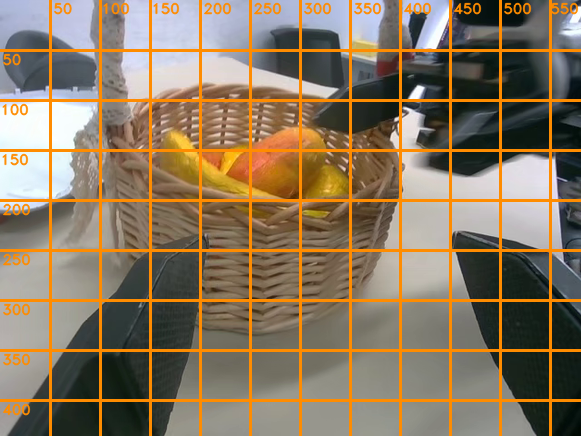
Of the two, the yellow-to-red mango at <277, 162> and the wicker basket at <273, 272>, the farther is the yellow-to-red mango.
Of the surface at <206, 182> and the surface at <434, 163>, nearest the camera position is the surface at <434, 163>.
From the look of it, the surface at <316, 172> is 27.2 centimeters from the camera.
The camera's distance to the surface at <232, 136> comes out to 33.0 centimeters.
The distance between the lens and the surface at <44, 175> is 32.9 centimeters.
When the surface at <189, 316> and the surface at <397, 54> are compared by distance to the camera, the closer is the surface at <189, 316>.
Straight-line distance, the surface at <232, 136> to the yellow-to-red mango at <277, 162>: 9.6 centimeters.
